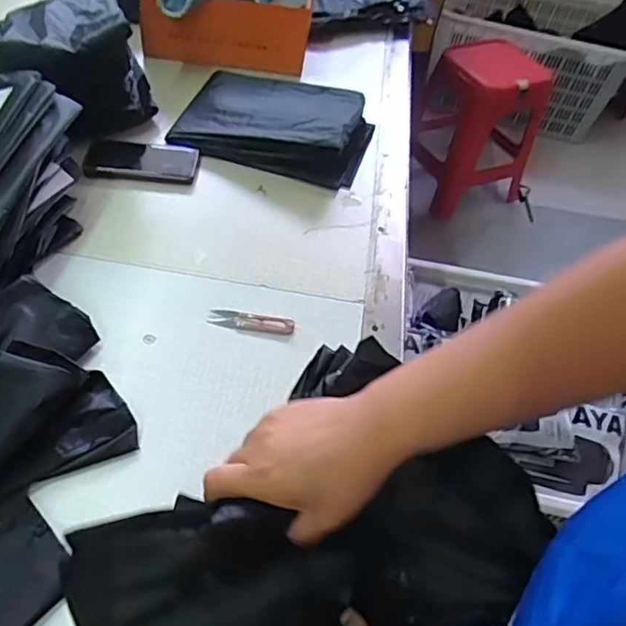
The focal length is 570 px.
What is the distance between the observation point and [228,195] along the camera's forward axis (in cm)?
84.9

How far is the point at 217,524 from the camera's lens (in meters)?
0.339

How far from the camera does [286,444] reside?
36.0 cm

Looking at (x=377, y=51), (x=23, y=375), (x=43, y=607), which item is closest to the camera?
(x=43, y=607)

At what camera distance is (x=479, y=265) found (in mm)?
2733

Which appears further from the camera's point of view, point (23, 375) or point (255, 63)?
point (255, 63)

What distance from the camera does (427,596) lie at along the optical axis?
37.7 cm

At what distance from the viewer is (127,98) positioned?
2.816 feet

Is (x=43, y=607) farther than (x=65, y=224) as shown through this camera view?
No

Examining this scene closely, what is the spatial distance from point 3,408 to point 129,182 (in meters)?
0.441

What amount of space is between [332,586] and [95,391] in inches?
13.16

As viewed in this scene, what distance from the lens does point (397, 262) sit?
820mm

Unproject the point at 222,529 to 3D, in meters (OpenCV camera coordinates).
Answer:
(-0.056, 0.134, 0.339)

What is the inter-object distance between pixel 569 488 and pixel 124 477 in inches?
38.74

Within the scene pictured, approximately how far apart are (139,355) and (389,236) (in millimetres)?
404

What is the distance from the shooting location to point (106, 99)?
840 mm

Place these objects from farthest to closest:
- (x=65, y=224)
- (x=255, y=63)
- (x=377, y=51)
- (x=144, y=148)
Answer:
(x=377, y=51), (x=255, y=63), (x=144, y=148), (x=65, y=224)

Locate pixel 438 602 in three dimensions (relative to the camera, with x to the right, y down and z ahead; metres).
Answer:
(0.080, 0.189, 0.374)

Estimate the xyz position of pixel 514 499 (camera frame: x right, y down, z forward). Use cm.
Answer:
(12.3, 11.7, 37.0)

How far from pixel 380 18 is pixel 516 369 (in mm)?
1196

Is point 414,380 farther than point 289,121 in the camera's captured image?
No

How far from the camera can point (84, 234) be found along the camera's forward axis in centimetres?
75.1

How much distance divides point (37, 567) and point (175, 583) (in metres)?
0.198
